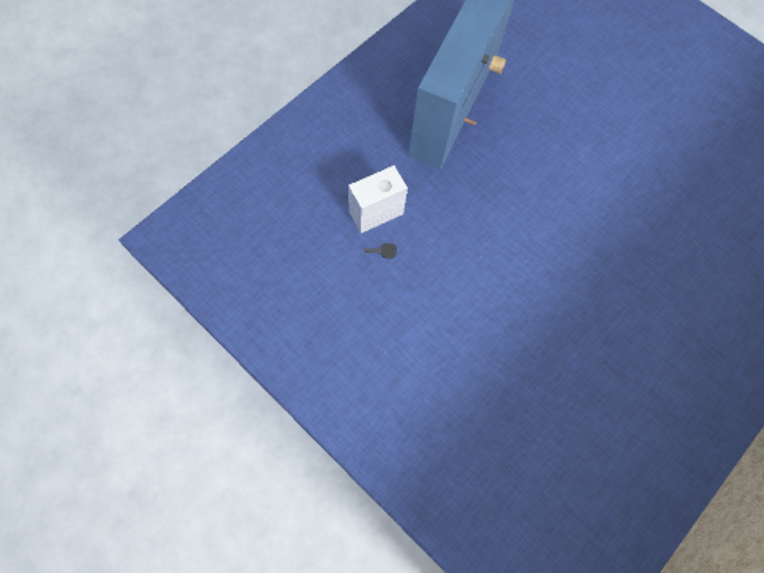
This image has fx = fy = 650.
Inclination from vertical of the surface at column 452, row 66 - 90°
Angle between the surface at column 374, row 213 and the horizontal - 90°
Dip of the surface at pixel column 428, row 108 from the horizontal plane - 90°
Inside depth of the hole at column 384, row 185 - 0.6 cm
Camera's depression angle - 70°
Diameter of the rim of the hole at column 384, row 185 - 1.7 cm
